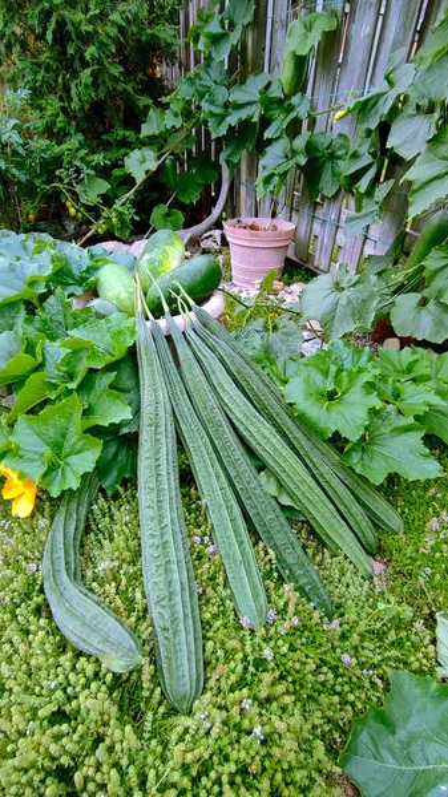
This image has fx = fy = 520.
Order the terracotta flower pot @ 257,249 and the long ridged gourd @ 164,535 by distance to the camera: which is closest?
The long ridged gourd

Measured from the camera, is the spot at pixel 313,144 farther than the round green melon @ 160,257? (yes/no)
Yes

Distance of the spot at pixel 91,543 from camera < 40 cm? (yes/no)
No

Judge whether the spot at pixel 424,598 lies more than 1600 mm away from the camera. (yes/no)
No

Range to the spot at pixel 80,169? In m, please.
Approx. 2.06 m

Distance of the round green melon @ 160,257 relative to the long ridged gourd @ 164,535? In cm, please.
Approx. 74 cm

